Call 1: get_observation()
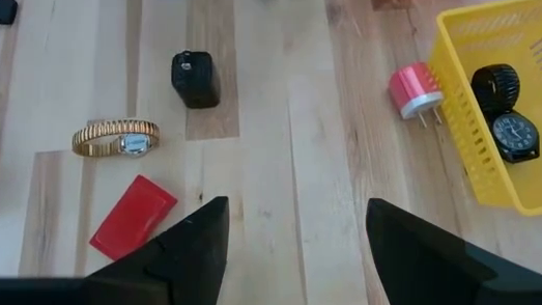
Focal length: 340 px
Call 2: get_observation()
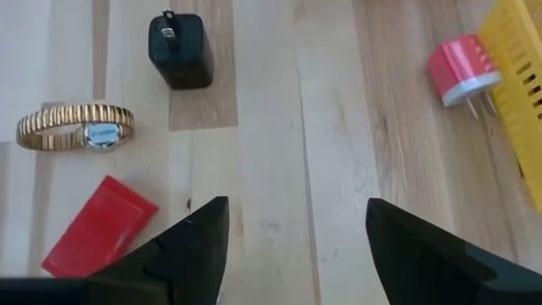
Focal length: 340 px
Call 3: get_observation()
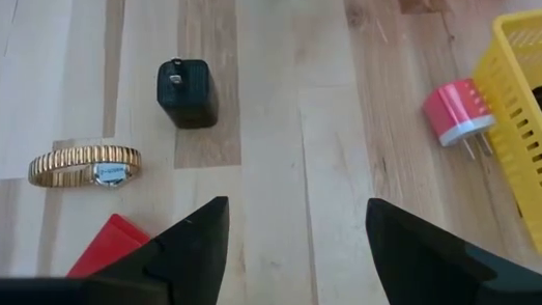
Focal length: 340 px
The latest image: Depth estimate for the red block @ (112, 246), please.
200 mm
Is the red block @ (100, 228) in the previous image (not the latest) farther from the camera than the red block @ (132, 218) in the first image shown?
nope
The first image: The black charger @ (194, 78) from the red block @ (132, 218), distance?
116 mm
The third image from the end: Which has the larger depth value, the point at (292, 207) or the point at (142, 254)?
the point at (292, 207)
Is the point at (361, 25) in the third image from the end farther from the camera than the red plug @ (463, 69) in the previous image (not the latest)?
yep
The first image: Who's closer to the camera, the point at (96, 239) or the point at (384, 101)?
the point at (96, 239)
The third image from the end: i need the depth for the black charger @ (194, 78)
260 mm
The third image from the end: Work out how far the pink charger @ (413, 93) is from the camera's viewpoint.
263 mm
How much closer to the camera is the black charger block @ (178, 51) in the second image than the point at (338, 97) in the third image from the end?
99 mm
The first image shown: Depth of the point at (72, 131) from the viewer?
291 mm
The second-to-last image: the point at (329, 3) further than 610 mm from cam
nope
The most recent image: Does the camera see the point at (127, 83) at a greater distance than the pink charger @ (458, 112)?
yep
